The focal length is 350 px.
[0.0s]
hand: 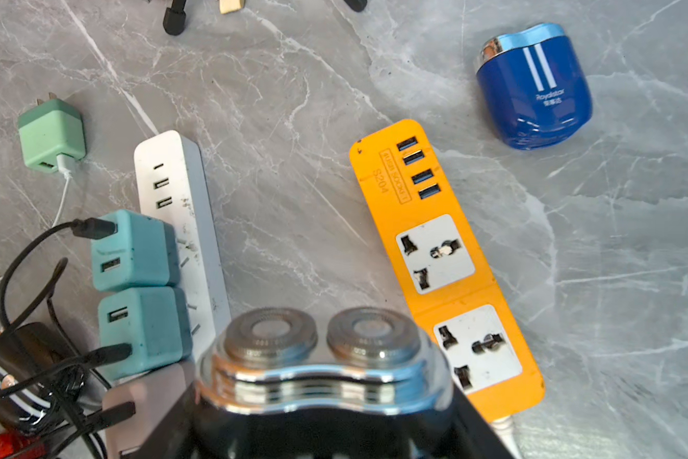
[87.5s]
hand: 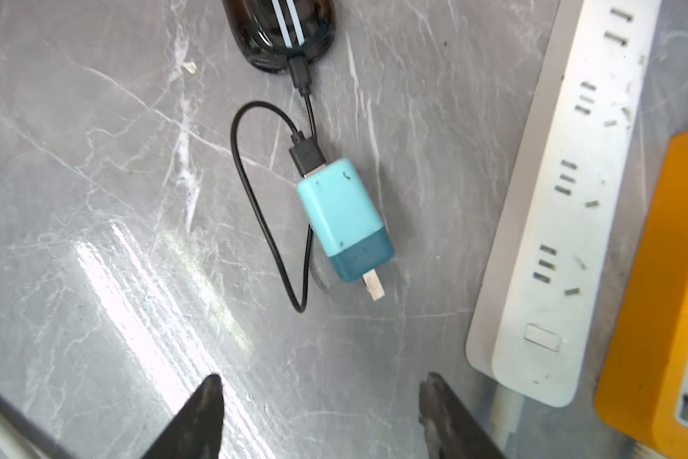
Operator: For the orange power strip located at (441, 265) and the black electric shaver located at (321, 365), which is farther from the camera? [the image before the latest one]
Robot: The orange power strip
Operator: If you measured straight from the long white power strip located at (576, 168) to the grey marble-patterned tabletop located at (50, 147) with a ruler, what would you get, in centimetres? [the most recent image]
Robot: 27.0 centimetres
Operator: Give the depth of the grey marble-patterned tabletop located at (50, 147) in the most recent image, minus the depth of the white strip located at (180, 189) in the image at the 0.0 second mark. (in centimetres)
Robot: -5.9 centimetres
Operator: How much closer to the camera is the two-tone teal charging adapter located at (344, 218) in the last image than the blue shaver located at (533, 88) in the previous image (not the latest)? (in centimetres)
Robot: 6.3 centimetres
